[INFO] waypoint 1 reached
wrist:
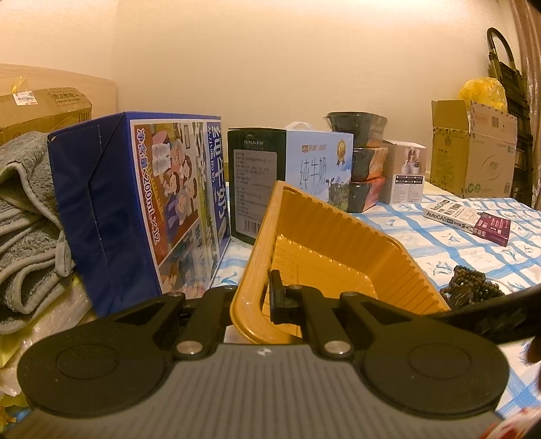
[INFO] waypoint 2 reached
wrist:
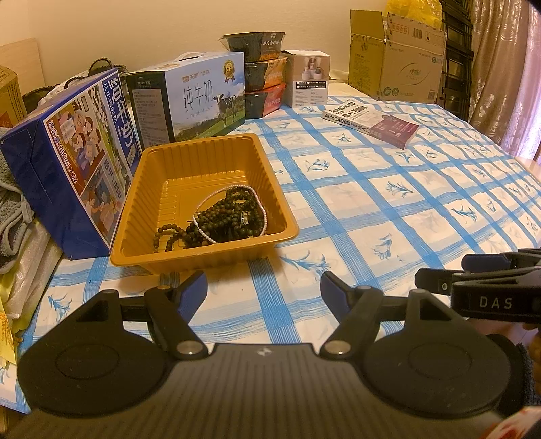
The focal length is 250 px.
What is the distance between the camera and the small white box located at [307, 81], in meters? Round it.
0.71
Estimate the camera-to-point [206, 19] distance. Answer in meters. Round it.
0.93
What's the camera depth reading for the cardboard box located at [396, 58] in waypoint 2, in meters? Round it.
0.78
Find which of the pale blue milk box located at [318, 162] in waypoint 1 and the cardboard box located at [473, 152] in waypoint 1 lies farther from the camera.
cardboard box
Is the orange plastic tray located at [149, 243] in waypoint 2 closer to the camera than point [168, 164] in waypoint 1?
Nope.
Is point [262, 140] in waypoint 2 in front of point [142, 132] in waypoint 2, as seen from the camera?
Nope.
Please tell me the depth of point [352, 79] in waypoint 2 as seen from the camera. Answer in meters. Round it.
1.03
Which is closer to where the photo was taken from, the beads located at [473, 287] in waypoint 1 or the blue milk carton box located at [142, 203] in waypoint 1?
blue milk carton box
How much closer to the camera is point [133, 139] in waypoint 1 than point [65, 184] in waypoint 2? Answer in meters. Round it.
0.09
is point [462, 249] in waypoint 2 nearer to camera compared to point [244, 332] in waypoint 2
Nope.
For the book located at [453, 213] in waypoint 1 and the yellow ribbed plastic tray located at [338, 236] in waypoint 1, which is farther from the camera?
book
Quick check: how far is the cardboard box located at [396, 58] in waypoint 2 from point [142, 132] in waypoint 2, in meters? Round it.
0.97
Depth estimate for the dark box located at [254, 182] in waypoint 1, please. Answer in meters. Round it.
0.40
